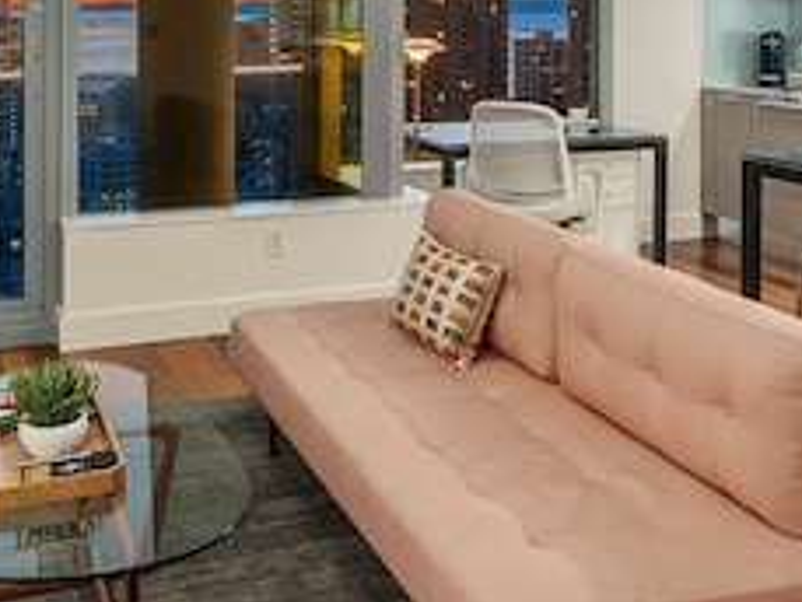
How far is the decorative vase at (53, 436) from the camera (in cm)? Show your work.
Edges: (17, 437), (89, 429)
Real span ≈ 15.1 cm
Span in pixels = √((89 - 17)² + (437 - 429)²) = 72 px
Focal length ≈ 1330 px
Depth = focal length · real span / span in pixels = 1330 · 15.1 / 72 = 278.9 cm
